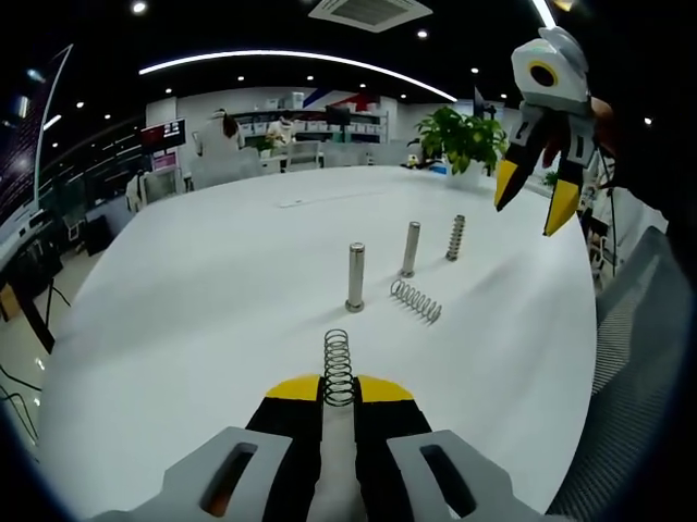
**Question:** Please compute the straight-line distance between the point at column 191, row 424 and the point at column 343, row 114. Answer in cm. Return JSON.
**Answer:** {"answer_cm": 441.9}

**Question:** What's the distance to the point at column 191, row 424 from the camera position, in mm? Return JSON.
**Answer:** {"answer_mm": 95}

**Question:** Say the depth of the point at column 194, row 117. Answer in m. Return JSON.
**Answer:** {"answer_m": 3.517}

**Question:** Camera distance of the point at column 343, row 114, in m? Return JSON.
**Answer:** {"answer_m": 3.453}

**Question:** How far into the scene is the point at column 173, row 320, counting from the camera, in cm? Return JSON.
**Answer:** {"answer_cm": 17.4}

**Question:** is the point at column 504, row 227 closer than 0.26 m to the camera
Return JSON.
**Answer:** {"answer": false}

